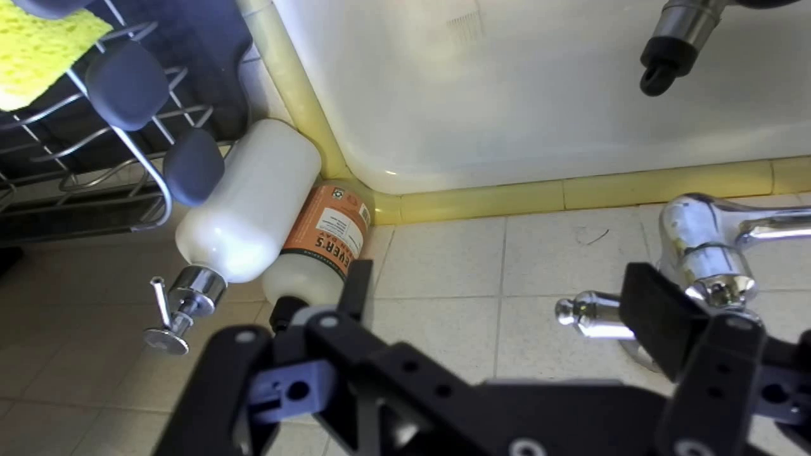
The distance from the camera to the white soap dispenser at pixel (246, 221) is 32 centimetres.
